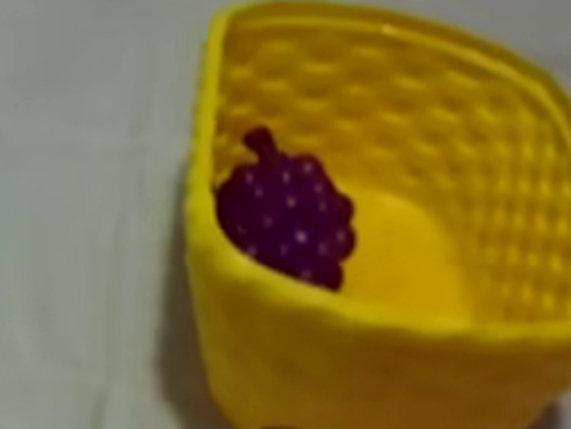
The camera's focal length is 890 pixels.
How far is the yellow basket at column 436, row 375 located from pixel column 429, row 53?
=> 9.0 inches
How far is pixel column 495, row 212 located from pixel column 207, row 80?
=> 7.5 inches
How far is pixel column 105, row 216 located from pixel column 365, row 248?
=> 5.5 inches
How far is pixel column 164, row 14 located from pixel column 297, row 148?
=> 7.7 inches
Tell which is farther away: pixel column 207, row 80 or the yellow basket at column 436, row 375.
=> pixel column 207, row 80
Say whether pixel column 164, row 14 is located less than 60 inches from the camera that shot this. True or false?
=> true
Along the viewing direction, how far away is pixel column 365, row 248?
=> 18.7 inches
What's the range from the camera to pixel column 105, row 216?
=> 17.7 inches
